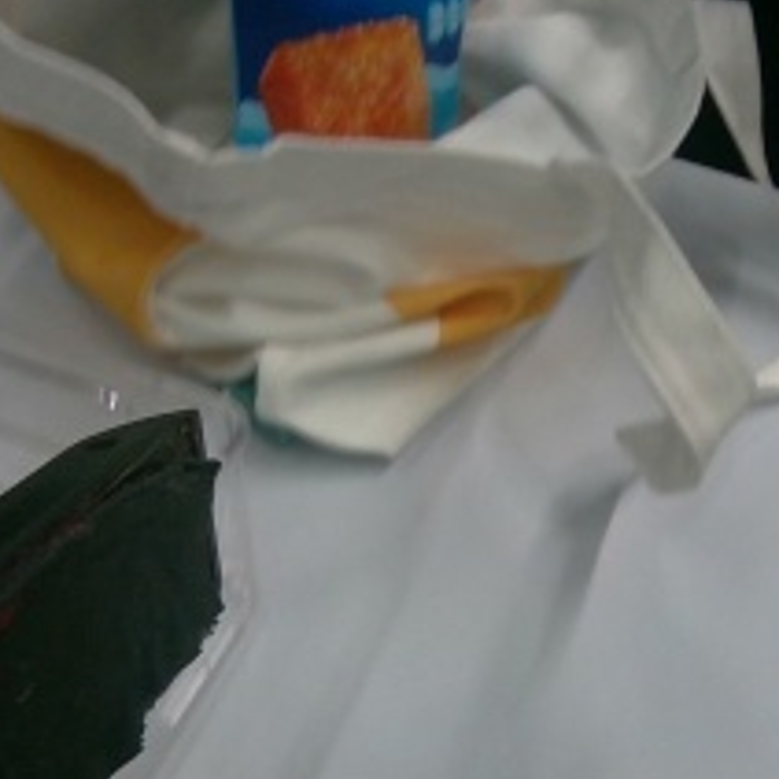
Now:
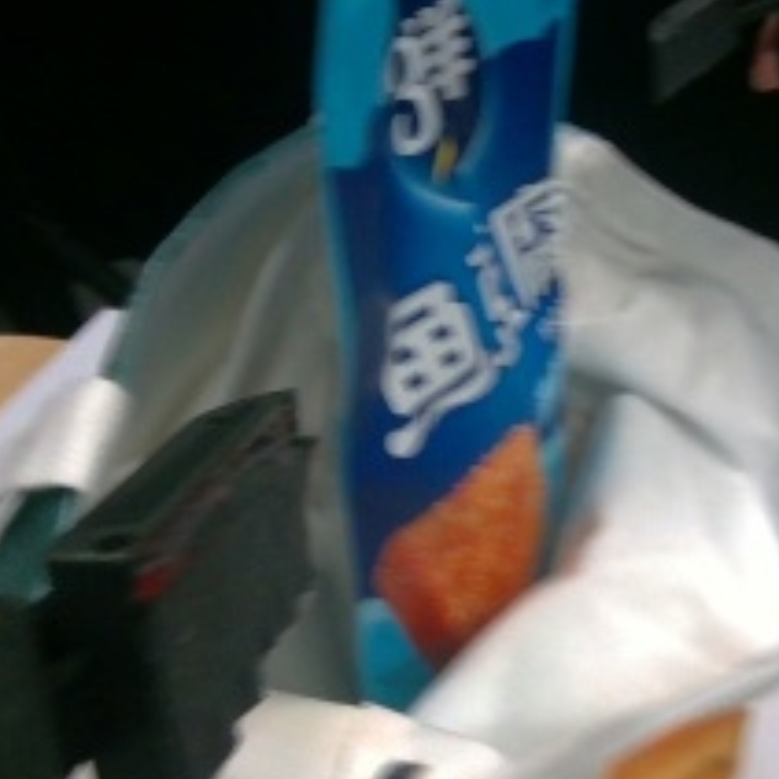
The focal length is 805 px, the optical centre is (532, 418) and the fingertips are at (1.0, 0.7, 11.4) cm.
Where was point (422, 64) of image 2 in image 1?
out of view
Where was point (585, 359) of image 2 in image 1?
[500, 53]
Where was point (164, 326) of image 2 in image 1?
out of view
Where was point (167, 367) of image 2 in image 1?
out of view
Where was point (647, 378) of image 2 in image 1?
[548, 75]
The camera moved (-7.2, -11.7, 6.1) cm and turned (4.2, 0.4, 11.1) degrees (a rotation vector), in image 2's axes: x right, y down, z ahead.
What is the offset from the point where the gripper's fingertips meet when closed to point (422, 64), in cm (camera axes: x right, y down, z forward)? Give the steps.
Same point in image 1: out of view, so can't triangulate
Estimated depth: about 17.8 cm
Right of the camera = (x - centre x) * depth / focal length = (422 - 532) * 17.8 / 805 = -2.4 cm
Down from the camera = (y - centre y) * depth / focal length = (64 - 418) * 17.8 / 805 = -7.8 cm
From the fingertips = (right, down, depth) - fingertips = (-2.4, -7.8, 17.8) - (1.0, 0.7, 11.4) = (-3.4, -8.5, 6.4) cm
Between the fingers? no
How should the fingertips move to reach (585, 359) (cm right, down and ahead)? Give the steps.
Same point in image 1: (500, 53)
Lens distortion: small
Without the rotation = (500, 53) rotated by (-4.2, -0.4, -11.1) degrees = (433, 134)
Disparity in y = 134 - 359 = -225 px
Pixels from centre = 134 - 418 = -284 px
Depth = (focal length * move down - pixels from centre * move ahead) / disparity = (805 * (-11.7) - (-284) * 6.1) / (-225) = (-9418.5 - (-1732.4)) / (-225) = -7686.1 / (-225) = 34.2 cm
Right of the camera = (x - centre x) * depth / focal length = (585 - 532) * 34.2 / 805 = 2.3 cm
Down from the camera = (y - centre y) * depth / focal length = (359 - 418) * 34.2 / 805 = -2.5 cm
From the fingertips = (right, down, depth) - fingertips = (2.3, -2.5, 34.2) - (1.0, 0.7, 11.4) = (1.3, -3.2, 22.8) cm
Between the fingers? no
